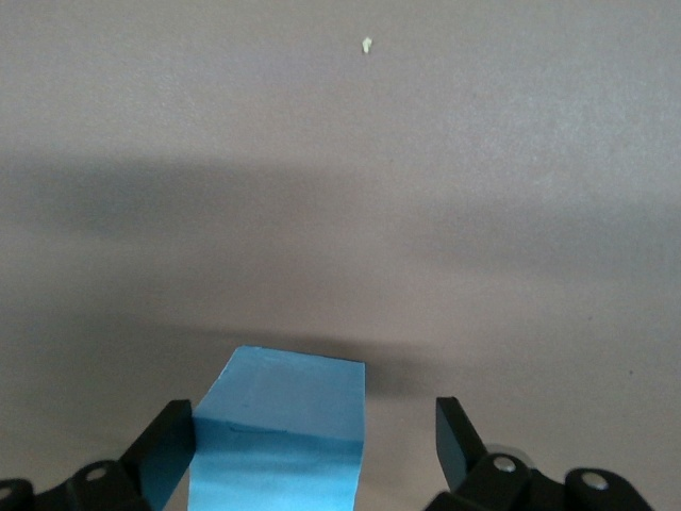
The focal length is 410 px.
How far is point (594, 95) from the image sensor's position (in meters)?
0.164

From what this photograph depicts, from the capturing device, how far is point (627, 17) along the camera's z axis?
15.7 centimetres

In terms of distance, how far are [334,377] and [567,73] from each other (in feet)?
0.508

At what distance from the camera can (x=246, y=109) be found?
0.170 metres

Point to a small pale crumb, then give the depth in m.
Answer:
[366, 44], 0.163 m

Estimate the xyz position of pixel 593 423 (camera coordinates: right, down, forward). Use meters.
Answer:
(0.121, 0.080, 0.197)

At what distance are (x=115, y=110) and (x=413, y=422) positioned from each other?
0.195 m

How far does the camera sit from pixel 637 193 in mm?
172

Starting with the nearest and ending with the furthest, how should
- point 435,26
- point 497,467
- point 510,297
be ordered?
point 497,467 < point 435,26 < point 510,297

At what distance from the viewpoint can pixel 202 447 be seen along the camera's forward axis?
0.450ft

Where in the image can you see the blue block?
(282,437)

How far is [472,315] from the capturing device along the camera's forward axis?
0.615 ft

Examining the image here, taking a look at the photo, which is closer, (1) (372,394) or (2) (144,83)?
(2) (144,83)

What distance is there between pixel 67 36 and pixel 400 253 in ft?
0.532

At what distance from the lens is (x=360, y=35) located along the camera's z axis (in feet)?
0.533

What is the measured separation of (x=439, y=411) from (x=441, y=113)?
0.378ft

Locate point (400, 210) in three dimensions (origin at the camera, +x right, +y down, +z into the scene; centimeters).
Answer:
(2.5, -2.0, 17.8)

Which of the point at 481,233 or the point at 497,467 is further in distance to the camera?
the point at 481,233

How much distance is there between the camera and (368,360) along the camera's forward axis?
0.636 feet
